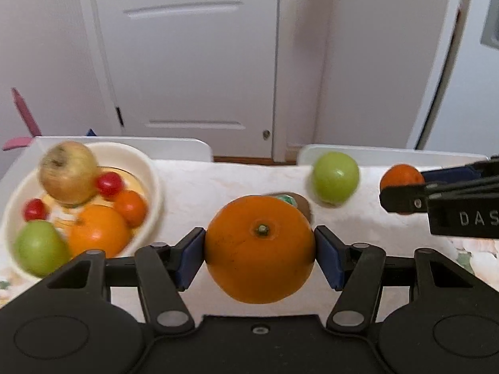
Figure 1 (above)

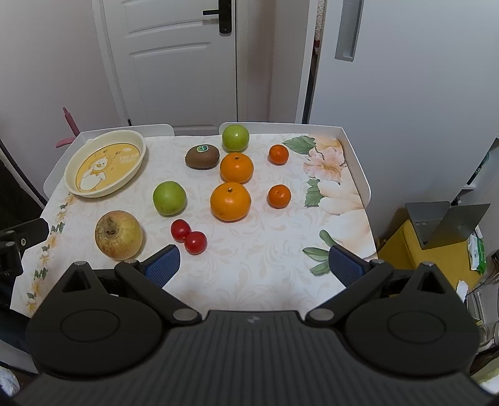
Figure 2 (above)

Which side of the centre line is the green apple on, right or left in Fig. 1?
right
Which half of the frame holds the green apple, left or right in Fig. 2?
left
